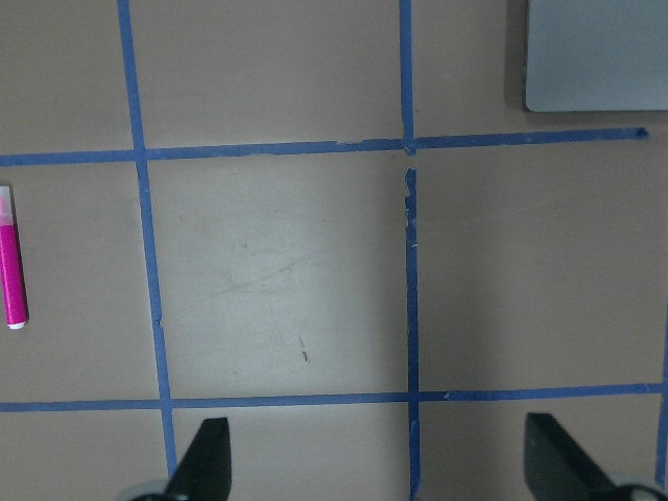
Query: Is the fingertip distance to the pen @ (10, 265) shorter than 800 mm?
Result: Yes
